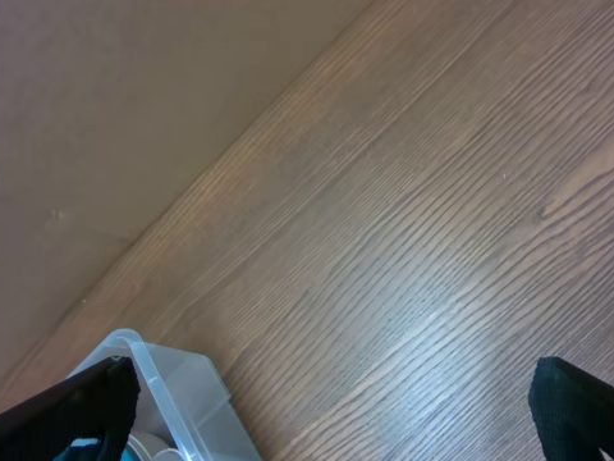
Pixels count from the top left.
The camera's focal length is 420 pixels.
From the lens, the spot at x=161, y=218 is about 640 millimeters away.
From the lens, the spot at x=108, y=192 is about 561 millimeters away.
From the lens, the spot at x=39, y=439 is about 69 millimeters away.
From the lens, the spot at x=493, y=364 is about 401 millimeters away.
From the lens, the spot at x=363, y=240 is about 494 millimeters away.
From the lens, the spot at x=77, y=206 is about 549 millimeters away.
